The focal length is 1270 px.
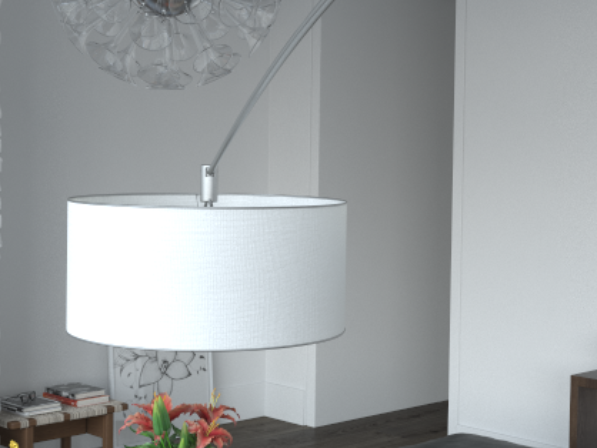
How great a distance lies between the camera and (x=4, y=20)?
19.5ft

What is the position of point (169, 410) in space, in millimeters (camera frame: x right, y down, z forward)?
(-308, 445, 3068)

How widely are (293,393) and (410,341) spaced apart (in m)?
0.82

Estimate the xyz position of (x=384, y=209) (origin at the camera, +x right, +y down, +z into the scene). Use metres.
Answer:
(0.49, -0.09, 7.17)

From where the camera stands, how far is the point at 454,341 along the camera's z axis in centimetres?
613

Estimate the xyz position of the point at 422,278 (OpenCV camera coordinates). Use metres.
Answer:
(0.73, 0.32, 7.42)

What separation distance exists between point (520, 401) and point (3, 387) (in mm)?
2420

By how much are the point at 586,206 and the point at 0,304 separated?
8.99ft

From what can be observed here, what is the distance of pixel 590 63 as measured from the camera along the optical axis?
18.0 feet

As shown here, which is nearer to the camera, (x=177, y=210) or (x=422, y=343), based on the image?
(x=177, y=210)

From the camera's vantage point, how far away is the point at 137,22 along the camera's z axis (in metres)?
2.79

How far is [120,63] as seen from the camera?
2.88m

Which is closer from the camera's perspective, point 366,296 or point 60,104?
point 60,104

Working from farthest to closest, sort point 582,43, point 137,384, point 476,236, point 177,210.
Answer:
point 137,384 → point 476,236 → point 582,43 → point 177,210

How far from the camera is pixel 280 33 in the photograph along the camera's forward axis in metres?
6.98

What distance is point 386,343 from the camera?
7.24m

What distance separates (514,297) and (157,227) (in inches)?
168

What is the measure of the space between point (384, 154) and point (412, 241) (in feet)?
1.84

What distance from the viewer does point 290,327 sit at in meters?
1.82

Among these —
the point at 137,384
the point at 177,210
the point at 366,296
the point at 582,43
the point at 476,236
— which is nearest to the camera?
the point at 177,210

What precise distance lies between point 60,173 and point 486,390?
2295 mm

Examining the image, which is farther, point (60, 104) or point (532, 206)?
point (60, 104)

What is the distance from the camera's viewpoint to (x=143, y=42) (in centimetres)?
282
